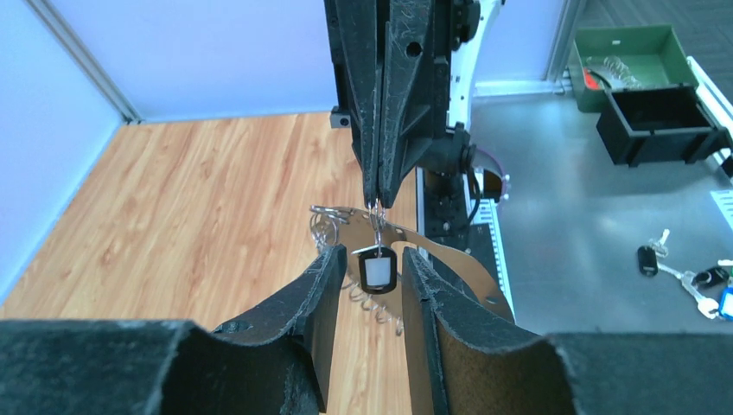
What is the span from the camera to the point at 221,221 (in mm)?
680

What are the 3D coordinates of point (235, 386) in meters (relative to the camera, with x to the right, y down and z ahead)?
(-0.017, 0.021, 0.045)

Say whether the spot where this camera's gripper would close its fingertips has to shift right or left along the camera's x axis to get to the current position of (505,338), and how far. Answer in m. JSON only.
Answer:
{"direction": "right", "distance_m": 0.026}

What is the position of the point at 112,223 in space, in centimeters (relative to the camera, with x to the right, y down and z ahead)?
(-49.9, 2.4, 70.9)

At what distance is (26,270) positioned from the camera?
667 mm

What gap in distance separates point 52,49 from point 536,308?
3.377 feet

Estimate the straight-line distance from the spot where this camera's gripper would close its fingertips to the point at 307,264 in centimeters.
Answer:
47.3

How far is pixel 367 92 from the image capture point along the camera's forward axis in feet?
0.63

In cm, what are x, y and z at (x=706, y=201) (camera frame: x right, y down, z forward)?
(52.7, -1.6, 58.4)

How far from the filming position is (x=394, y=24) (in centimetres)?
18.7

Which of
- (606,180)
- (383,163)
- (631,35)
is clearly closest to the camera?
(383,163)

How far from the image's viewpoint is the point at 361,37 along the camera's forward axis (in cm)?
19.1

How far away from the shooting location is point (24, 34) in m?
0.71

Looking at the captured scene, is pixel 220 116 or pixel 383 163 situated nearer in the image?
pixel 383 163

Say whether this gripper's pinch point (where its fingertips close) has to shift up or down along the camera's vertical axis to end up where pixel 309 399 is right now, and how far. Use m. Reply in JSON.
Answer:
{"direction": "down", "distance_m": 0.023}

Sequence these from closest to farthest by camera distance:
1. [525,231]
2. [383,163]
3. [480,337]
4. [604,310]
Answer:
[480,337], [383,163], [604,310], [525,231]

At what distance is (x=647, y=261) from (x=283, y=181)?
0.61 metres

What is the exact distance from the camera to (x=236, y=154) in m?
0.78

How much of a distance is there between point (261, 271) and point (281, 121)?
37.3 cm

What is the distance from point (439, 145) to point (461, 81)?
0.09m

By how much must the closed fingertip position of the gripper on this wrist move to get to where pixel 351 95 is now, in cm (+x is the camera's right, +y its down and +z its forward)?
(-1.2, -8.8, 7.8)

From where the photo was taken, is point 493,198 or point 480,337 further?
point 493,198

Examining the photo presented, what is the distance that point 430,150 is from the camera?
530 millimetres

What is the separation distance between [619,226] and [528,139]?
22.6 centimetres

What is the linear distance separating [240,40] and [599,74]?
0.76 meters

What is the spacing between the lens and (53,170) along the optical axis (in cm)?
74.7
